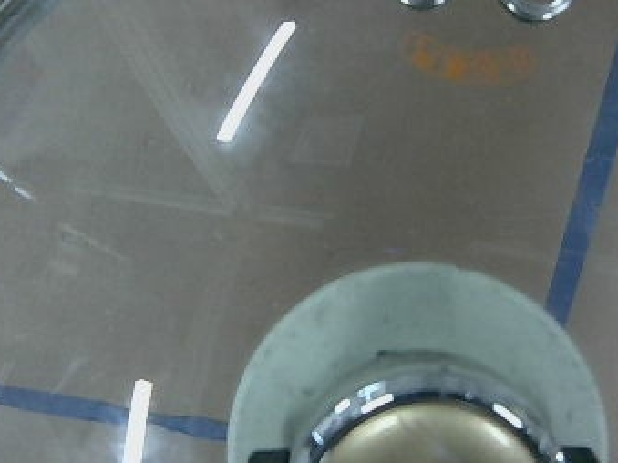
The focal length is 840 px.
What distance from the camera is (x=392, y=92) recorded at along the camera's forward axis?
0.268 meters

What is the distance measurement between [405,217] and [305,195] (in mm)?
36

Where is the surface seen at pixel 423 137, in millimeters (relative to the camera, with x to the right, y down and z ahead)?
(39, -32, 280)

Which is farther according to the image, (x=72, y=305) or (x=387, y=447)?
(x=72, y=305)

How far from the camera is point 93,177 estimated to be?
26.6 cm

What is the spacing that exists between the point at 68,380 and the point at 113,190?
7.6 centimetres

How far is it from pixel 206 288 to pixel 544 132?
0.130m

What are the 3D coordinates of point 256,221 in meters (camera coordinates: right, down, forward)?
(-0.018, -0.004, 0.294)

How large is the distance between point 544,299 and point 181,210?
0.436 ft

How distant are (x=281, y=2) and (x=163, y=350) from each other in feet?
0.456

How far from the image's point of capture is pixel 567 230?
0.294 m

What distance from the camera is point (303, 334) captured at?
0.157 m

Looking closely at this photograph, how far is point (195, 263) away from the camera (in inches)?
11.78

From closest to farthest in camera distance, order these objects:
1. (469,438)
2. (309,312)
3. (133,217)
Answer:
(469,438)
(309,312)
(133,217)

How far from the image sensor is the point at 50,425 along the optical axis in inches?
12.08

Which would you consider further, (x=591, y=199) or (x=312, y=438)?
(x=591, y=199)

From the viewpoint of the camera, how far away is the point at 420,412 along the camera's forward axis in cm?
13.3

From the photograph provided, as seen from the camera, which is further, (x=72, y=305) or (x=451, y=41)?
(x=72, y=305)

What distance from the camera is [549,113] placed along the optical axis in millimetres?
273

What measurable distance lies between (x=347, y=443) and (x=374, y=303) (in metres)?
0.030

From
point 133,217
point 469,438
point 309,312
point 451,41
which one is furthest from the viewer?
point 133,217

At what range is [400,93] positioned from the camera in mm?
269

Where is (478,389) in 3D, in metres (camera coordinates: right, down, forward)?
(0.027, 0.025, 0.136)
